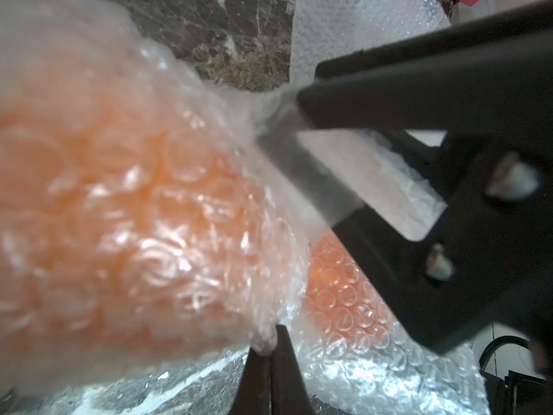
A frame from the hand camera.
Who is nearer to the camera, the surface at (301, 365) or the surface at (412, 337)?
the surface at (412, 337)

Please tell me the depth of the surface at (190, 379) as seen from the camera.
13.5 centimeters

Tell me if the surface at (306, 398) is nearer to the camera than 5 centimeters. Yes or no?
no

